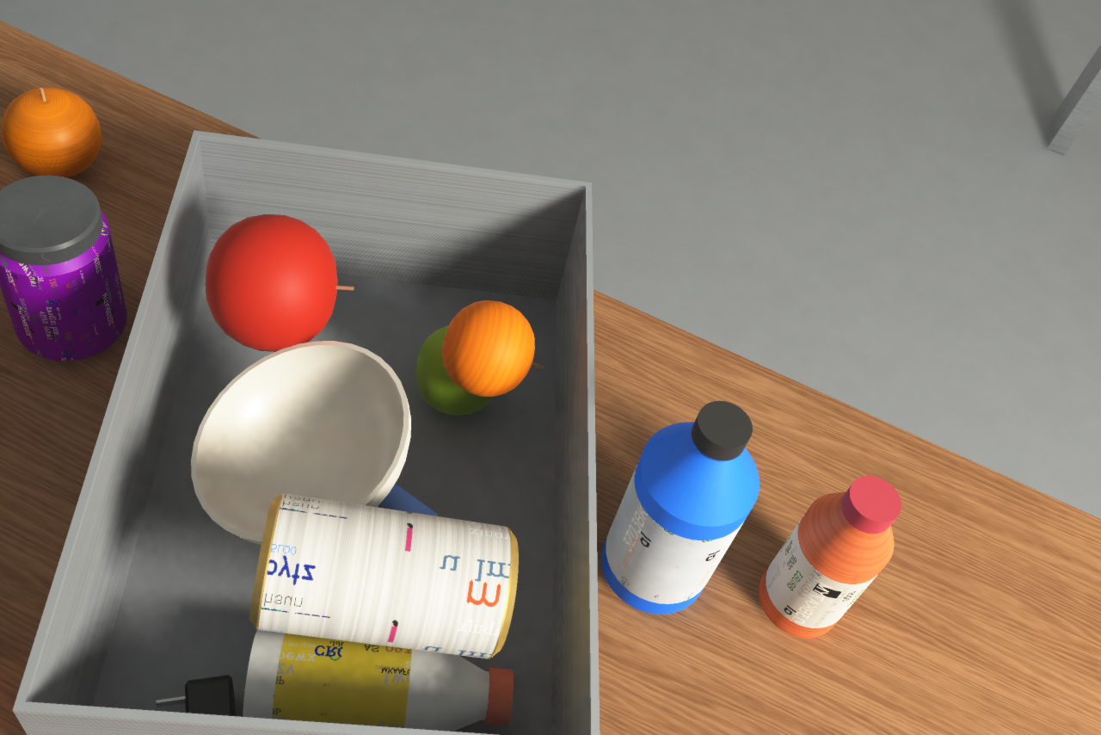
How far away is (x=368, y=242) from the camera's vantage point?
79.1cm

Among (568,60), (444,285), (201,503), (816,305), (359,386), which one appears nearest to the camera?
(201,503)

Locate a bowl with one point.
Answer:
(301,435)

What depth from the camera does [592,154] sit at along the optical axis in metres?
2.24

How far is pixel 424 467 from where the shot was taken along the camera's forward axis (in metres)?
0.73

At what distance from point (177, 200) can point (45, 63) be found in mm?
325

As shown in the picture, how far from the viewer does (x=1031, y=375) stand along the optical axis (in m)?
2.07

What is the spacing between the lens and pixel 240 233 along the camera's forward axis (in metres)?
0.63

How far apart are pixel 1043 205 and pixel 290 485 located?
2.15 metres

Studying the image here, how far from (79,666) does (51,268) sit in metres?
0.24

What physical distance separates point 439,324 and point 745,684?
325 millimetres

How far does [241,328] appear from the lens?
633 millimetres

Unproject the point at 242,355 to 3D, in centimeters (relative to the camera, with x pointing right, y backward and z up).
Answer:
(-21.0, -76.0, 0.8)

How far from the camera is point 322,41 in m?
2.32

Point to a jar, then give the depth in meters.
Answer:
(58, 268), 0.669 meters

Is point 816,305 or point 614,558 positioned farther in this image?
point 816,305

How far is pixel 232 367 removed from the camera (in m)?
0.75

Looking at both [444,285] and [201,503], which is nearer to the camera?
[201,503]

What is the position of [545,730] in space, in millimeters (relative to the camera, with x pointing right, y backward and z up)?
(-3, -638, -207)
